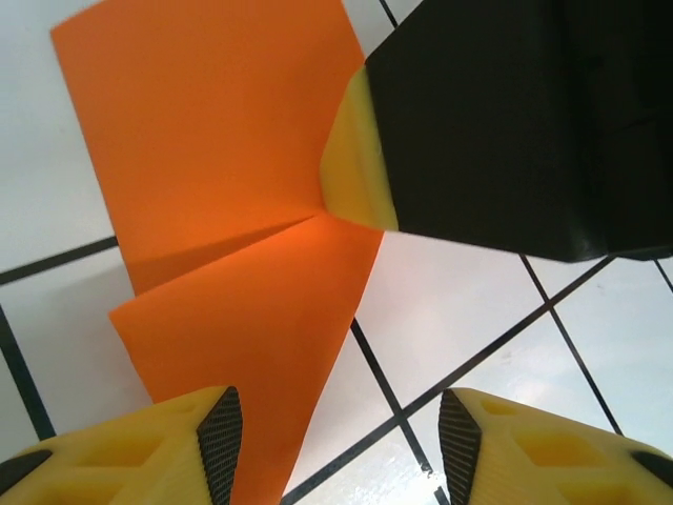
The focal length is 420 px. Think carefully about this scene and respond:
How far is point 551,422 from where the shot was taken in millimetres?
73

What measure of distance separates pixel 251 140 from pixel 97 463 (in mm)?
126

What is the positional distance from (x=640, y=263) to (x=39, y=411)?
295mm

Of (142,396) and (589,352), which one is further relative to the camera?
(589,352)

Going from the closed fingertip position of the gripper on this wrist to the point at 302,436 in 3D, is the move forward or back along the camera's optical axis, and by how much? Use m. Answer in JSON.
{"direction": "forward", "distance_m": 0.048}

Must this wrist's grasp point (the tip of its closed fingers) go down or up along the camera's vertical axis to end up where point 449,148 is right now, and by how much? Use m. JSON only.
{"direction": "up", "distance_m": 0.054}

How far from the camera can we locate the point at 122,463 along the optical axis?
0.237ft

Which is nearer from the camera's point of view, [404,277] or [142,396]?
[142,396]

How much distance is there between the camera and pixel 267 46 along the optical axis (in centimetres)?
17.8

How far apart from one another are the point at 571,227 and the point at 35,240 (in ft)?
0.469

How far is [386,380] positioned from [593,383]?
0.115 metres

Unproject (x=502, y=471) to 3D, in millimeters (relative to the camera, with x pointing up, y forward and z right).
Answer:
(-32, 61, 25)

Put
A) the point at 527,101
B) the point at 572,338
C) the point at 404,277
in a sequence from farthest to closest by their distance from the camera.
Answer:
the point at 572,338
the point at 404,277
the point at 527,101

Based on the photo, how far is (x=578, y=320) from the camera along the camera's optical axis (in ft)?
0.685

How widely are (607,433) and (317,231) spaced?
0.377 feet

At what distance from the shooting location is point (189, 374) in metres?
0.133

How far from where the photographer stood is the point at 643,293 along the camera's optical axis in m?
0.236

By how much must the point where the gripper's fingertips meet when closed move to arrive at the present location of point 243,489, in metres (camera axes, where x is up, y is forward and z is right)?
(-0.040, 0.037, -0.030)

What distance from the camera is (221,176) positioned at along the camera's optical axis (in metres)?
0.155

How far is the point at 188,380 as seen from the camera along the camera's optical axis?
13.2 cm

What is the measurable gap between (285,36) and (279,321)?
12.6cm

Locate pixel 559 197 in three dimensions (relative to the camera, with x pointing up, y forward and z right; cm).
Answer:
(0.9, 6.5, 3.6)

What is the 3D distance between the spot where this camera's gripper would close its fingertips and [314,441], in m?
0.058

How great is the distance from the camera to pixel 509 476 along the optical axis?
5.9cm

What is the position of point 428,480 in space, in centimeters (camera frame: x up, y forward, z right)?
(-8.4, 15.4, 3.5)

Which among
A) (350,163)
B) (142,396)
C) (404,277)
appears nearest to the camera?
(350,163)
